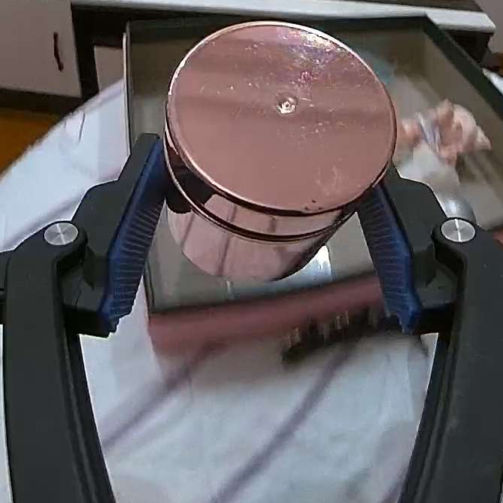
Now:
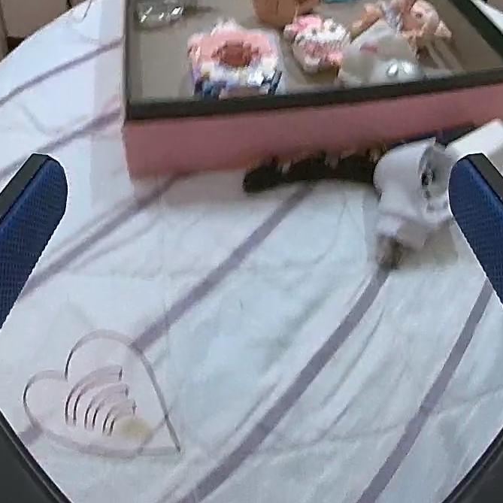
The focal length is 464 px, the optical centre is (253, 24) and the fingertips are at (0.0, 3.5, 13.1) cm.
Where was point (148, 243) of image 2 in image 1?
[186, 431]
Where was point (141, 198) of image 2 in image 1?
[170, 378]
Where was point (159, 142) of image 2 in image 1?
[186, 328]
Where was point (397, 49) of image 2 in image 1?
[444, 184]
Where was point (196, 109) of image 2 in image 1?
[226, 301]
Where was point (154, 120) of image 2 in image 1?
[179, 312]
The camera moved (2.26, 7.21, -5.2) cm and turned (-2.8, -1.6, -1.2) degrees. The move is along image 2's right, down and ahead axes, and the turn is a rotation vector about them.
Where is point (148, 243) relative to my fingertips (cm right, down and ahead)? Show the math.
Match in image 1: (186, 431)
Lens distortion: too large to triangulate
Depth ≈ 22.0 cm
Right of the camera ≈ -5.5 cm
Down from the camera ≈ 11.5 cm
From the fingertips = (right, down, depth) - fingertips = (-5.5, 11.5, 22.0) - (0.0, 3.5, 13.1) = (-5.5, 8.0, 8.9) cm
Between the fingers? no
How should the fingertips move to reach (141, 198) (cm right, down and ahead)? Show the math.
Match in image 1: (170, 378)
Lens distortion: too large to triangulate
Depth ≈ 24.4 cm
Right of the camera ≈ -6.3 cm
Down from the camera ≈ 9.9 cm
From the fingertips = (right, down, depth) - fingertips = (-6.3, 9.9, 24.4) - (0.0, 3.5, 13.1) = (-6.3, 6.4, 11.3) cm
Between the fingers? no
